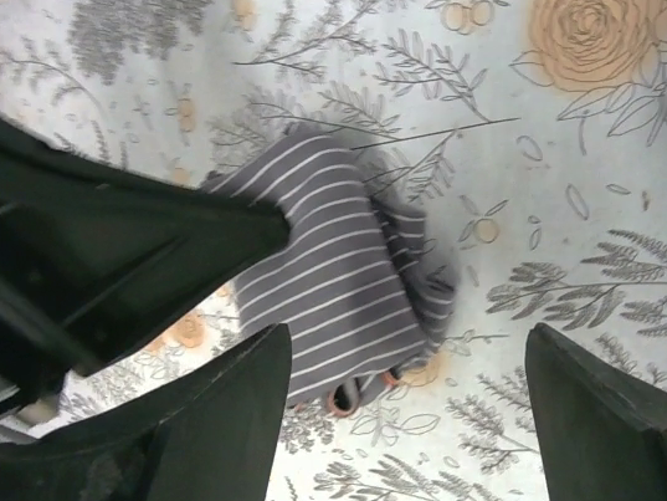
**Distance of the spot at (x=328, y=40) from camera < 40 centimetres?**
yep

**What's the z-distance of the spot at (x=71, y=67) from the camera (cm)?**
33.8

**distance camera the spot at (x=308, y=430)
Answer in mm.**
271

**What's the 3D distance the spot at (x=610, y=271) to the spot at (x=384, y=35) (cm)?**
12.1

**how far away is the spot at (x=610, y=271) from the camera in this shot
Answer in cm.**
16.9

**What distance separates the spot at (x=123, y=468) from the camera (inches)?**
2.6

